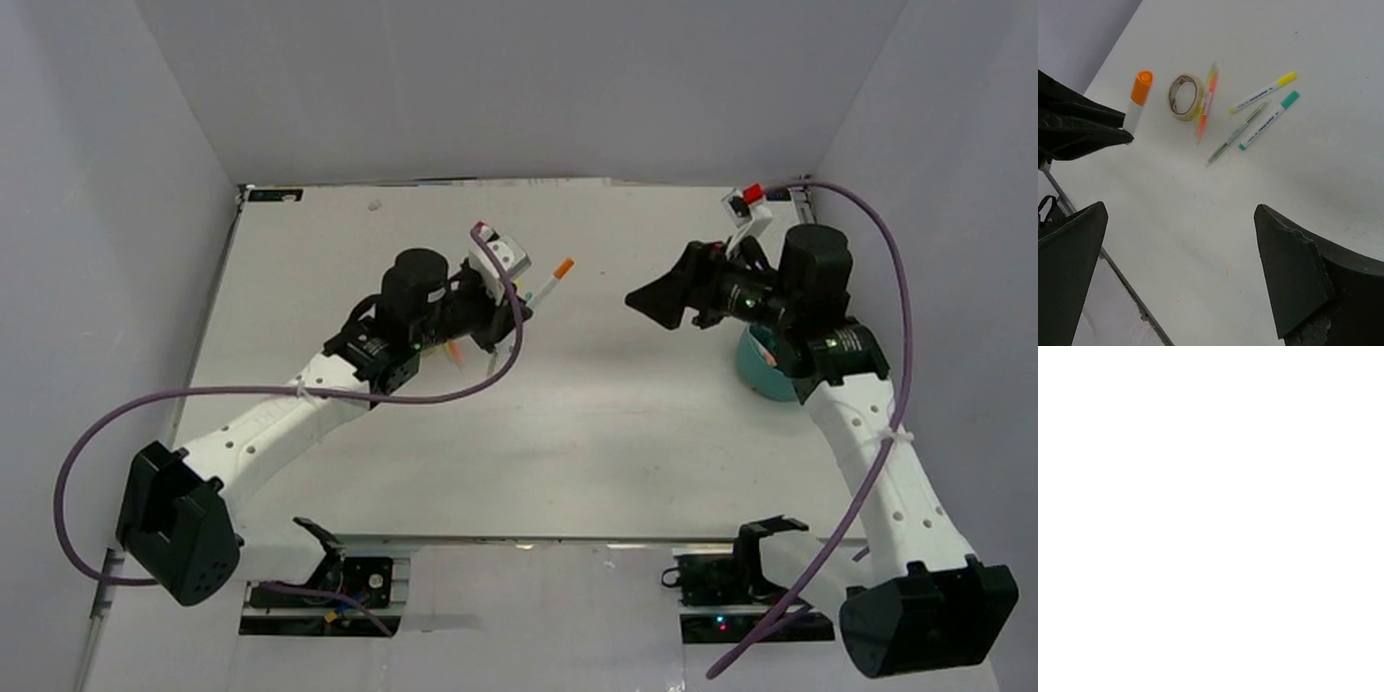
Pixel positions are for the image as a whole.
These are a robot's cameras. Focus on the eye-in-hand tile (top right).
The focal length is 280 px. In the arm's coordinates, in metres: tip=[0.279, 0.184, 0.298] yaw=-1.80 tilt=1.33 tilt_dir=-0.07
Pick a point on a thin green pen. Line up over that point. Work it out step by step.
Thin green pen: pixel (1236, 134)
Spot straight below the gripper: (1301, 261)
Error right in the image ≈ -0.075 m
Error up in the image ≈ 0.210 m
Image right, in the arm's axes = (cos(yaw), sin(yaw)) = (cos(-1.80), sin(-1.80)) = (-0.227, -0.974)
Image up, in the arm's axes = (-sin(yaw), cos(yaw)) = (0.974, -0.227)
Move = error right * image right + error up * image up = -0.075 * (-0.227, -0.974) + 0.210 * (0.974, -0.227) = (0.222, 0.025) m
New position = tip + move = (0.279, 0.184) + (0.222, 0.025) = (0.501, 0.209) m
Length of the move = sqrt(0.222^2 + 0.025^2) = 0.223 m
Lined up before moving (within 0.02 m)? 0.223 >= 0.02, so no
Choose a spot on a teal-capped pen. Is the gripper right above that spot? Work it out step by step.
Teal-capped pen: pixel (1271, 119)
Spot straight below the gripper: (1301, 261)
Error right in the image ≈ -0.014 m
Error up in the image ≈ 0.218 m
Image right, in the arm's axes = (cos(yaw), sin(yaw)) = (cos(-1.80), sin(-1.80)) = (-0.227, -0.974)
Image up, in the arm's axes = (-sin(yaw), cos(yaw)) = (0.974, -0.227)
Move = error right * image right + error up * image up = -0.014 * (-0.227, -0.974) + 0.218 * (0.974, -0.227) = (0.216, -0.036) m
New position = tip + move = (0.279, 0.184) + (0.216, -0.036) = (0.495, 0.148) m
Length of the move = sqrt(0.216^2 + (-0.036)^2) = 0.219 m
Lined up (within 0.02 m)? 0.219 >= 0.02, so no
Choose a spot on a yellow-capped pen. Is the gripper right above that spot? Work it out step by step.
Yellow-capped pen: pixel (1263, 91)
Spot straight below the gripper: (1301, 261)
Error right in the image ≈ -0.019 m
Error up in the image ≈ 0.272 m
Image right, in the arm's axes = (cos(yaw), sin(yaw)) = (cos(-1.80), sin(-1.80)) = (-0.227, -0.974)
Image up, in the arm's axes = (-sin(yaw), cos(yaw)) = (0.974, -0.227)
Move = error right * image right + error up * image up = -0.019 * (-0.227, -0.974) + 0.272 * (0.974, -0.227) = (0.269, -0.043) m
New position = tip + move = (0.279, 0.184) + (0.269, -0.043) = (0.548, 0.141) m
Length of the move = sqrt(0.269^2 + (-0.043)^2) = 0.272 m
Lined up (within 0.02 m)? 0.272 >= 0.02, so no
